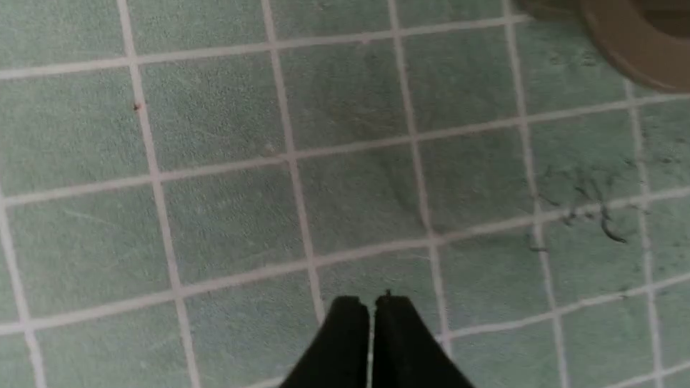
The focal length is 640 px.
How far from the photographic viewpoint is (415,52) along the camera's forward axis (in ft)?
0.850

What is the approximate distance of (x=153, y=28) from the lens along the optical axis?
23.4 cm

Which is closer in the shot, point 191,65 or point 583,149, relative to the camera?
point 191,65

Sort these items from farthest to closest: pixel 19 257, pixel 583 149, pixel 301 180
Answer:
pixel 583 149, pixel 301 180, pixel 19 257

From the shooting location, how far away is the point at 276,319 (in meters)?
0.244

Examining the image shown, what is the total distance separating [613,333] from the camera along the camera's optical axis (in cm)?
28.8

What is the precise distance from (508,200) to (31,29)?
192 millimetres

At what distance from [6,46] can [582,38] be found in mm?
226

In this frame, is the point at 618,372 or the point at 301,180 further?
the point at 618,372

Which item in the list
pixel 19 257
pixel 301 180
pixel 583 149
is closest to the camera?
pixel 19 257

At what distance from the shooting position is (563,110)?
27.8 cm

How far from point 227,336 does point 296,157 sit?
7.1cm

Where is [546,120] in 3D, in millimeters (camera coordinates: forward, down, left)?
(276, -32, -87)

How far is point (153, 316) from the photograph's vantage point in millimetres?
233

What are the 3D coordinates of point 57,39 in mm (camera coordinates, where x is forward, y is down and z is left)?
(225, -54, 99)

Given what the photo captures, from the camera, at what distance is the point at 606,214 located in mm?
285

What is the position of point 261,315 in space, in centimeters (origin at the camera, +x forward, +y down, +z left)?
(24.3, 4.6, 3.1)

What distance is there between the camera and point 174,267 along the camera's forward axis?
234mm

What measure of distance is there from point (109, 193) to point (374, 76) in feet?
0.355

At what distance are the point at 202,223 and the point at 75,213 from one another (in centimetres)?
4.3

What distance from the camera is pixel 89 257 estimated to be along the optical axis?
22.7cm

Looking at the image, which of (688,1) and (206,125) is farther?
(688,1)
